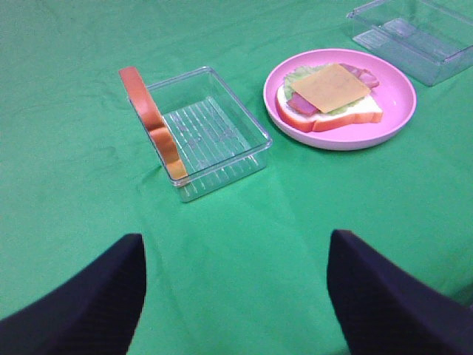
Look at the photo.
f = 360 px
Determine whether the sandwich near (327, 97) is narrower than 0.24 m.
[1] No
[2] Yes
2
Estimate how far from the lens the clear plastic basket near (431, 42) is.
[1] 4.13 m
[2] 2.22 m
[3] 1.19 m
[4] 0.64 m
4
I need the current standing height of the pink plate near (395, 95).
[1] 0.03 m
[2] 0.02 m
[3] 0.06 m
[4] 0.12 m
1
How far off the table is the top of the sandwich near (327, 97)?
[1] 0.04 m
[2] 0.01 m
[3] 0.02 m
1
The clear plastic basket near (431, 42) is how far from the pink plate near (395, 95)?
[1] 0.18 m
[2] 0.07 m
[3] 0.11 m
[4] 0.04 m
1
